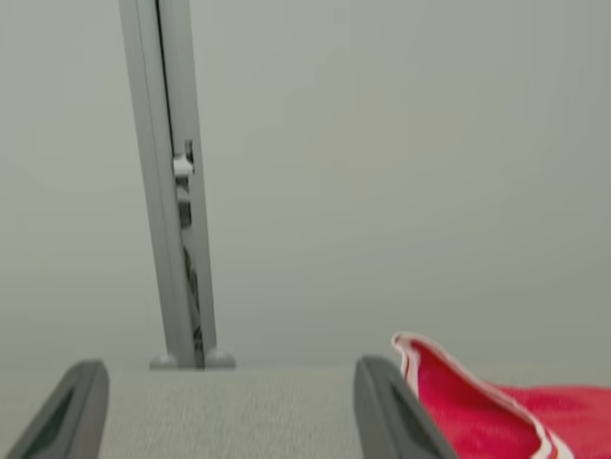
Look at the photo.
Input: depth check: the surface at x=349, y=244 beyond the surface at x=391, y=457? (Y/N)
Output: Y
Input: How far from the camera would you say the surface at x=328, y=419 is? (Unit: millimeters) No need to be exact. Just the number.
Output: 399
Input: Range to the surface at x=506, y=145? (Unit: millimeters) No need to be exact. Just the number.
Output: 705
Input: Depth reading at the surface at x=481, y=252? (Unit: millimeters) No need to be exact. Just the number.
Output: 741
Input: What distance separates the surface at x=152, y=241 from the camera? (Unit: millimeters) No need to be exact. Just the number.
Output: 720
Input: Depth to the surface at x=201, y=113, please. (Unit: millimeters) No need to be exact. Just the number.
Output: 685
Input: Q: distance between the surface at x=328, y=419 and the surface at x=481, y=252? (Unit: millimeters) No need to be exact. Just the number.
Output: 400
